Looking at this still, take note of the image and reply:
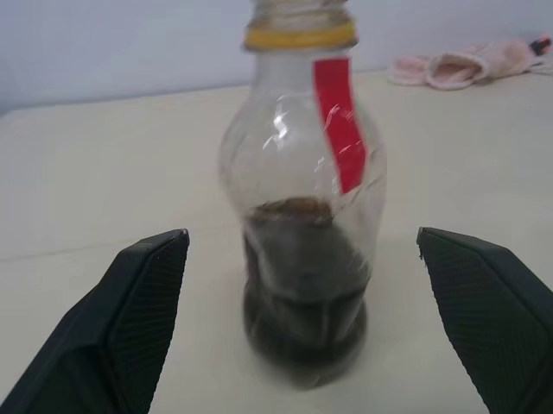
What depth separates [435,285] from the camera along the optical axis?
94 mm

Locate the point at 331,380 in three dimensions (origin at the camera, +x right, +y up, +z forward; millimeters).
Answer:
(25, -82, 159)

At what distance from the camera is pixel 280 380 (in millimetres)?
161

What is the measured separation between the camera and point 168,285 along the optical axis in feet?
0.271

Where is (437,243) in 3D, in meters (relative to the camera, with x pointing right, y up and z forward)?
(0.043, -0.010, 0.092)

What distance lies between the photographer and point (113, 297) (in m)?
0.063

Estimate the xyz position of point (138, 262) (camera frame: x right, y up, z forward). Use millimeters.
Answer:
(-30, -12, 72)

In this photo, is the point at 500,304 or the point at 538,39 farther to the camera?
the point at 538,39

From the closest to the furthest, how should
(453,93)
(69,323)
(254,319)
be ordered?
(69,323)
(254,319)
(453,93)

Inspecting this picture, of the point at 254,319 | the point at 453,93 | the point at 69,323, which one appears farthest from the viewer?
the point at 453,93

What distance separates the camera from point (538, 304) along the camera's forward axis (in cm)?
6.0

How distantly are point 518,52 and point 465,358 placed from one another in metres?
0.670

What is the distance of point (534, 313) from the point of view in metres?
0.059

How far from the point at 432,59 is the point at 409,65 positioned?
0.115ft

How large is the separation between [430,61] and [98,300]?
582 mm

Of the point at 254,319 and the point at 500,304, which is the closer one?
the point at 500,304

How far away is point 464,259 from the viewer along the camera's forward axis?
79mm

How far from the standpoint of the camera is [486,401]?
0.071m

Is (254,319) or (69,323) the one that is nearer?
(69,323)

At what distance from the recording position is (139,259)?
7.3 cm

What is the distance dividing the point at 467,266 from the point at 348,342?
0.096 m

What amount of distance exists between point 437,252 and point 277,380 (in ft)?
0.355

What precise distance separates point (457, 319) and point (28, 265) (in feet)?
0.910
